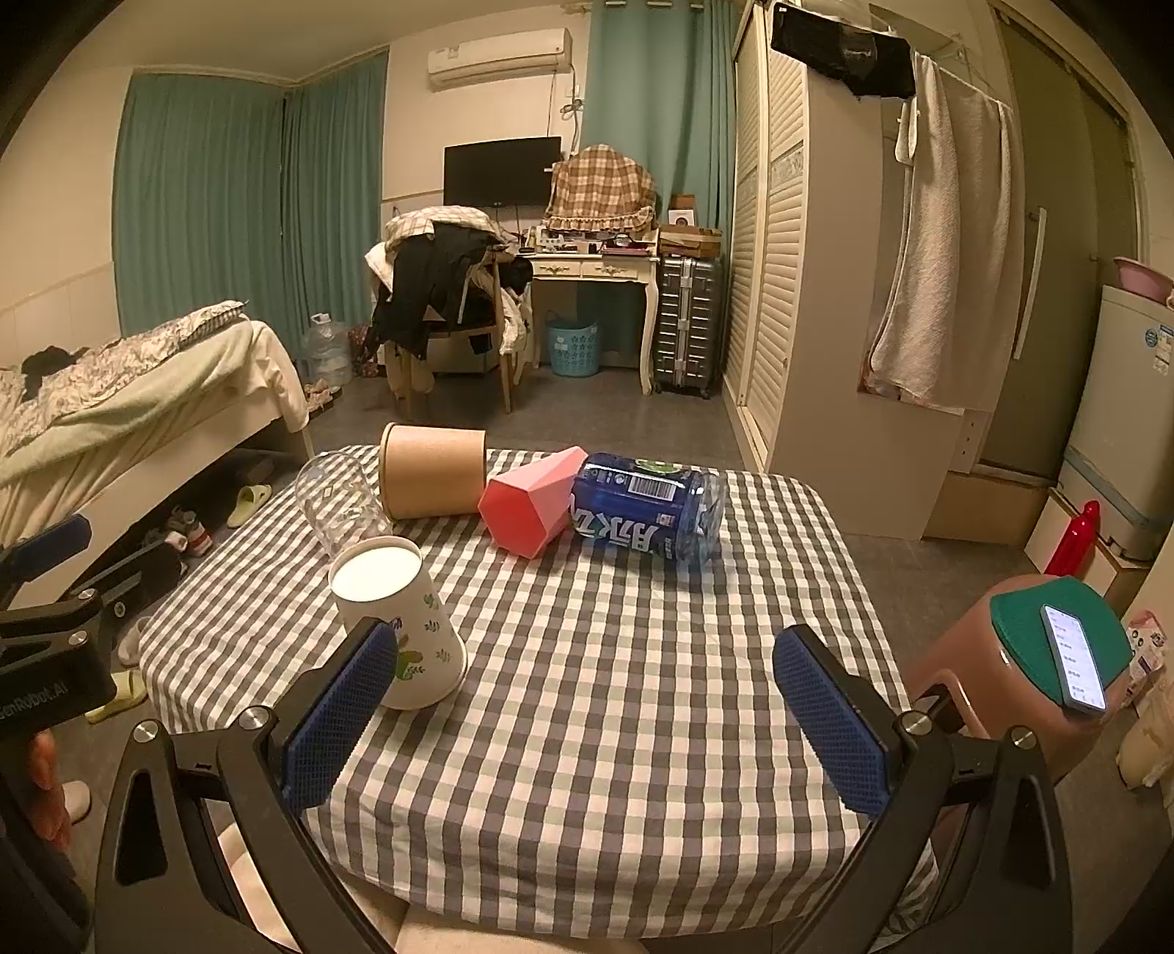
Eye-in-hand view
- Does the brown paper tub at (430, 468) or the white paper cup sit farther from the camera?
- the brown paper tub
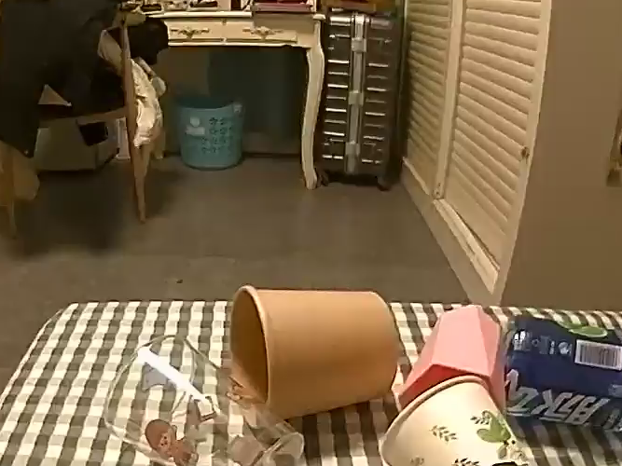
- Does the white paper cup at (451, 431) or the brown paper cup at (311, 352) sit farther from the camera?
- the brown paper cup
